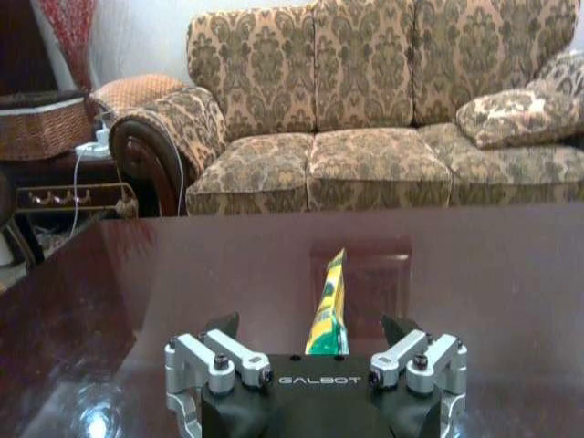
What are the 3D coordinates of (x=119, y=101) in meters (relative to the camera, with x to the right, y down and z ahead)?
(-0.972, -0.510, 1.639)

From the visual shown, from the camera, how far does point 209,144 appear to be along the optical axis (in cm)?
151.3

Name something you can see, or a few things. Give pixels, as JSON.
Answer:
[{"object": "tube", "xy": [328, 305]}]

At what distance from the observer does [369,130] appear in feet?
5.230

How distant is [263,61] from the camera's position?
5.478ft

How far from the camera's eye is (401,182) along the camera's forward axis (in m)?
1.138

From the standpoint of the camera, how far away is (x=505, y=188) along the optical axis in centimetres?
109.4

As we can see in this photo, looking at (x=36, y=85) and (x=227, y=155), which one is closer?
(x=227, y=155)

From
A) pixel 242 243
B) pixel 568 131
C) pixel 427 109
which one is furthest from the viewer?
pixel 427 109

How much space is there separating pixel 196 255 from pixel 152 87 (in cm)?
135.4

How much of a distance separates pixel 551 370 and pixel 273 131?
1496 millimetres

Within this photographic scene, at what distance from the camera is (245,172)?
1294 millimetres

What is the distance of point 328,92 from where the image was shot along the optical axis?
5.446ft

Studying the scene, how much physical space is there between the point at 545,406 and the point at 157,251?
771 mm

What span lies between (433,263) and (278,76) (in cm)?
131.9

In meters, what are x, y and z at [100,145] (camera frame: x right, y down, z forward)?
(-0.969, -0.296, 1.479)

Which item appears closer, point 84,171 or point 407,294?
point 407,294

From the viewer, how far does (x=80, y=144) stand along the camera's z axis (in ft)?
5.303
